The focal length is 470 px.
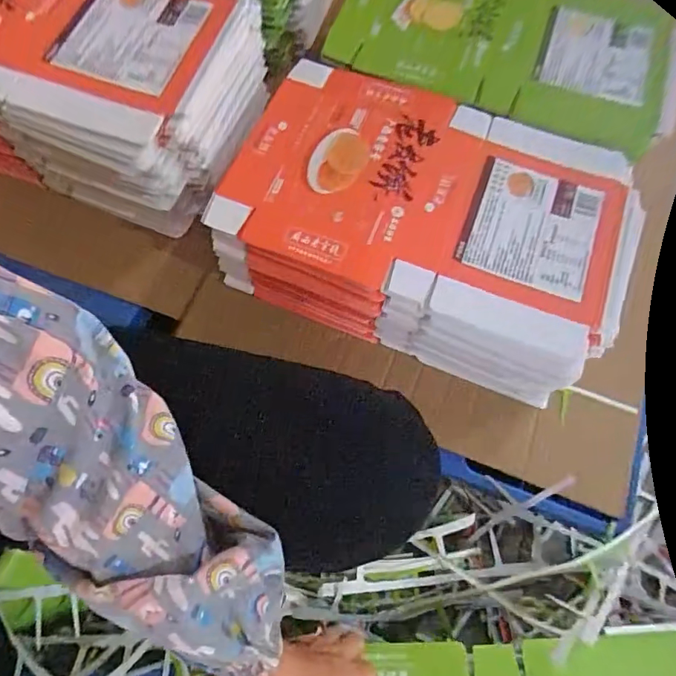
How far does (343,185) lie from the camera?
1.812ft

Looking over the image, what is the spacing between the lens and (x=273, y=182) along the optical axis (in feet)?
1.778

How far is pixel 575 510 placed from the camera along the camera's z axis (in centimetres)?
54.0

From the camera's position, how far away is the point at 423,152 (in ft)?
1.841

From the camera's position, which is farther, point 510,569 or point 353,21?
point 353,21

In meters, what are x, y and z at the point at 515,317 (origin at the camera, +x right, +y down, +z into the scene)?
(0.189, -0.022, 0.494)

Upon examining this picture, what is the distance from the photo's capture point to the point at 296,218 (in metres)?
0.534

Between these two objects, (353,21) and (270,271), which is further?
(353,21)

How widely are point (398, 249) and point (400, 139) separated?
14.8cm

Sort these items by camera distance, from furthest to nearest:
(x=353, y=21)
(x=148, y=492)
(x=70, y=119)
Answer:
(x=353, y=21)
(x=70, y=119)
(x=148, y=492)

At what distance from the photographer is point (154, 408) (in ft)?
0.973

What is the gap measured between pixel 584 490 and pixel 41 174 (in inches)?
31.68

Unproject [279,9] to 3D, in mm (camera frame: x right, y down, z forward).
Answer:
(-85, -481, 681)

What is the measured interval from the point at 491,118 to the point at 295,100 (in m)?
0.246

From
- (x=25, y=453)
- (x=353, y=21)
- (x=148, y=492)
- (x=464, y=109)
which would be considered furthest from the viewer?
(x=353, y=21)

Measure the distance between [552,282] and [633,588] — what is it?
444 mm

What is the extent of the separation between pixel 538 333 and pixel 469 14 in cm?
44.8

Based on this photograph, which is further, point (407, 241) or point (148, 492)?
point (407, 241)

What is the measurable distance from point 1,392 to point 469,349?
434mm

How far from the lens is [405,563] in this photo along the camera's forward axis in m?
0.541

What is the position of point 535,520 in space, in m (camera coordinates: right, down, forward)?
(0.283, 0.260, 0.665)

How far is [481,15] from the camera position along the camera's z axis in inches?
24.61

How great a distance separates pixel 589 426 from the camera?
0.543 metres
